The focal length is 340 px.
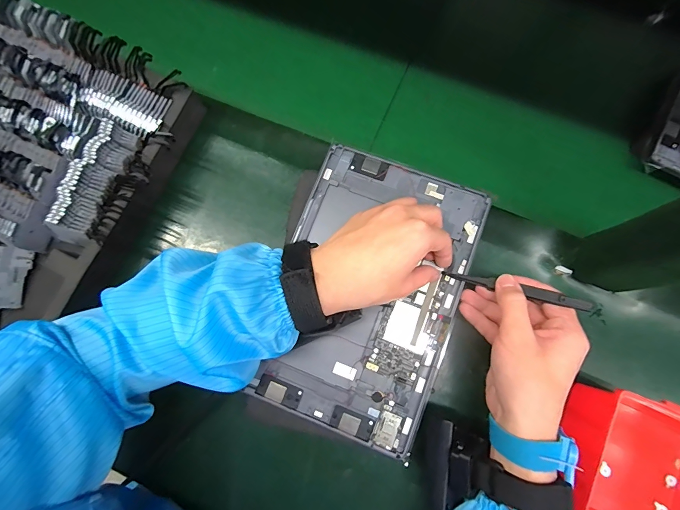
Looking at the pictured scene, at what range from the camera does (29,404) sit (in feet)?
0.677

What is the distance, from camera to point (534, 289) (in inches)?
11.46

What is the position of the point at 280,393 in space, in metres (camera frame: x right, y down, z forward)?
(-0.055, 0.127, 0.315)

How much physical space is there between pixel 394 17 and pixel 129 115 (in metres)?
0.506

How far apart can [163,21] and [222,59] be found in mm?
81

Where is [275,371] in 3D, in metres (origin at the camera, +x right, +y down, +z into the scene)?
(-0.061, 0.109, 0.322)

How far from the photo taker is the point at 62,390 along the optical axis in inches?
8.71

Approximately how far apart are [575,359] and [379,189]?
0.217m

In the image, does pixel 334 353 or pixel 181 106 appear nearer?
pixel 334 353

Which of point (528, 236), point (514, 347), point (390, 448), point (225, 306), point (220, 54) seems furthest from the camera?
point (220, 54)

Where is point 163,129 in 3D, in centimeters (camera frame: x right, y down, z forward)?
(-17.9, -12.8, 34.9)

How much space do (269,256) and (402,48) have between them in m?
0.591

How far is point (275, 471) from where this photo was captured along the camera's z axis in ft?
1.102

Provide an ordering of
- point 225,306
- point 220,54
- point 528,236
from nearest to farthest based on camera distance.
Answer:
point 225,306
point 528,236
point 220,54

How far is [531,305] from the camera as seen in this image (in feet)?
0.993

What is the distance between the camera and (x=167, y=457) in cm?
32.8

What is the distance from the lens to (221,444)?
33.8 cm

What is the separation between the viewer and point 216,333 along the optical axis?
230mm

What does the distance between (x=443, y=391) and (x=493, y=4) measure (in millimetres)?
634

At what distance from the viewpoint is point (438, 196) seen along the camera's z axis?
0.340 metres

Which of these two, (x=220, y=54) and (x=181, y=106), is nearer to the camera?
(x=181, y=106)

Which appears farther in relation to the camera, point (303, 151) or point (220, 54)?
point (220, 54)

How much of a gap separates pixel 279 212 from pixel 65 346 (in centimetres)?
21.4
